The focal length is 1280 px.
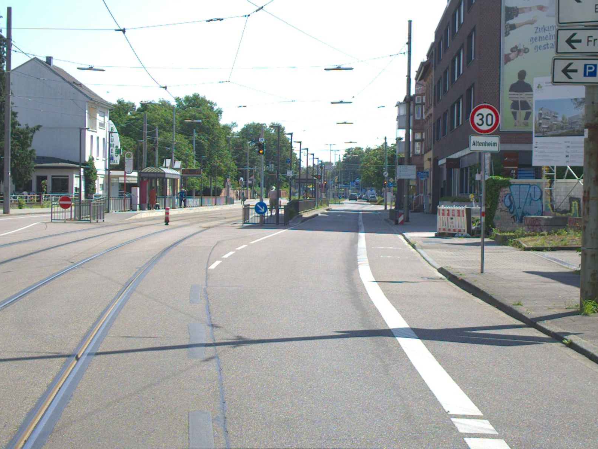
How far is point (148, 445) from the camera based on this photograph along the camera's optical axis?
25.4 feet

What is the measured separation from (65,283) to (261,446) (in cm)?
1342

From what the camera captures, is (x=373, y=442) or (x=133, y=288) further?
(x=133, y=288)

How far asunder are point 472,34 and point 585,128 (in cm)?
3419

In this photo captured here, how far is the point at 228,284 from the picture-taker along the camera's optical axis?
2137 centimetres

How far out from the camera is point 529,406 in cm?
973

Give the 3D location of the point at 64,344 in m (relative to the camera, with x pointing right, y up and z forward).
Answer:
(-2.31, -1.17, 12.58)

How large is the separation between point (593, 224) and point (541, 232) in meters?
1.78

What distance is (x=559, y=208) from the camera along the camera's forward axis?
4495 cm

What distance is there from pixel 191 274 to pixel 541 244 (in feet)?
51.9

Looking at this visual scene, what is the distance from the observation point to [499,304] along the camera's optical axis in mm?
19336

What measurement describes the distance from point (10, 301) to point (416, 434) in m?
9.83

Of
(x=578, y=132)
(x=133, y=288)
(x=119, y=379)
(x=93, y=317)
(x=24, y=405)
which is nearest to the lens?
(x=24, y=405)

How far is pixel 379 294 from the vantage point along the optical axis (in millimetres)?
20353

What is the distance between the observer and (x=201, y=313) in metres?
16.3

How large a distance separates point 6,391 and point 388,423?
2.96 metres

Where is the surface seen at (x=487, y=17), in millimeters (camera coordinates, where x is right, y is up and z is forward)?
(9523, 10378, 64664)

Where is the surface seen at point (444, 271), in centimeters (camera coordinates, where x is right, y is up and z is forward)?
(317, -101, 2799)

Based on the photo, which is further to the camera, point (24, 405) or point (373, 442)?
point (24, 405)

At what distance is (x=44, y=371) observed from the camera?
10688 mm

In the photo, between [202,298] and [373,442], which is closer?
[373,442]

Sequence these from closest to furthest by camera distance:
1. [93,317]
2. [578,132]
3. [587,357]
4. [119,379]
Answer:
[119,379]
[587,357]
[93,317]
[578,132]

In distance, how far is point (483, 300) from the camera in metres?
20.2
